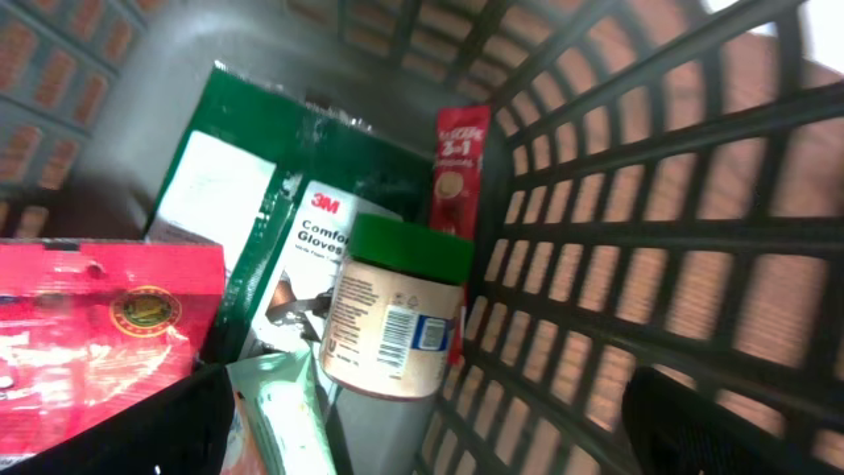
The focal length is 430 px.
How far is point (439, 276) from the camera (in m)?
0.21
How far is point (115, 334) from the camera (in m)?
0.20
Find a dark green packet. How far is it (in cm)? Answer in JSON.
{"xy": [318, 149], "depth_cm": 25.2}
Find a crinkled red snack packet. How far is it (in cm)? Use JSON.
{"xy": [110, 304], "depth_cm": 19.8}
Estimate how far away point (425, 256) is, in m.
0.20
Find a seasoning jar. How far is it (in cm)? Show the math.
Pixel: (405, 269)
Endpoints: (375, 396), (415, 224)
Apparent size = √((415 - 375)² + (396 - 224)²) = 177 px
Real size ≈ 8.3 cm
Depth = focal length · real size / apparent size = 430 · 8.3 / 177 = 20.2 cm
